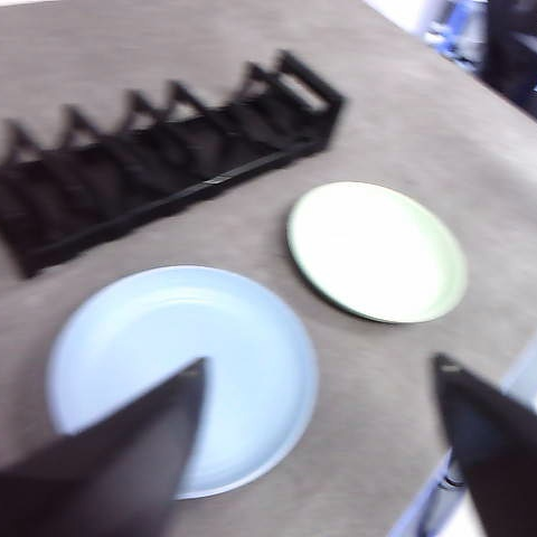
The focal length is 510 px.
Do you know how far the fingertips are from the plate at x=157, y=319?
0.337 metres

